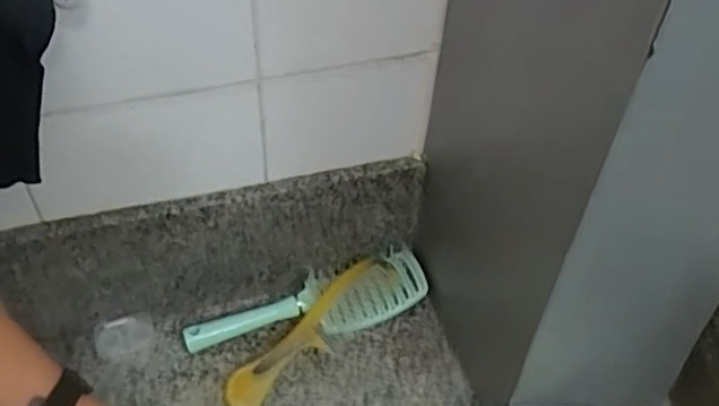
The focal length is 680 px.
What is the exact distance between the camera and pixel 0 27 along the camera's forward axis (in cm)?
39.9

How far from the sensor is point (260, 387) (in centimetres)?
63.0

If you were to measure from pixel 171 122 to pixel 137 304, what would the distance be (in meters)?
0.218

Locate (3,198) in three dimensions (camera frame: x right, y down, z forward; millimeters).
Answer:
(-290, -4, 548)

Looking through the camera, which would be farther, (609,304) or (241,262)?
(241,262)

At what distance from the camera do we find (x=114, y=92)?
0.510m

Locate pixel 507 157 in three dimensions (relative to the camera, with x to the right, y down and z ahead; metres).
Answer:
(0.147, -0.045, 0.678)

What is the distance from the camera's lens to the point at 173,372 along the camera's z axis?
0.651m

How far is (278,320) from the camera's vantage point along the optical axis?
685mm

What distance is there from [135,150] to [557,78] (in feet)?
1.197

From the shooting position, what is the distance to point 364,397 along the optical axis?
2.120ft

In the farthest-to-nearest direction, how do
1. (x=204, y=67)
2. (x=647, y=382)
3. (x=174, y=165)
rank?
(x=647, y=382) > (x=174, y=165) > (x=204, y=67)

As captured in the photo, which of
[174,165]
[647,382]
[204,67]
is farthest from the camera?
[647,382]

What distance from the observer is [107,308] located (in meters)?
0.661

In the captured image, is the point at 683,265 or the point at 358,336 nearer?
the point at 683,265

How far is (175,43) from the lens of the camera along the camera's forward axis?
0.502 m

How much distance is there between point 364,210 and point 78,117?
0.285 metres

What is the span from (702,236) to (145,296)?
1.654 feet

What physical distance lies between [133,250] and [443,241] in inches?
12.90

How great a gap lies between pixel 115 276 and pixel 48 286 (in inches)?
2.31

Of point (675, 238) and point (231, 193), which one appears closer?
point (675, 238)

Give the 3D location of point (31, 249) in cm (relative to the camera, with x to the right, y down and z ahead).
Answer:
(-28.4, 4.0, 58.1)

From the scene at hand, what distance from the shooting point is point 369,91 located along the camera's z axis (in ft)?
1.959
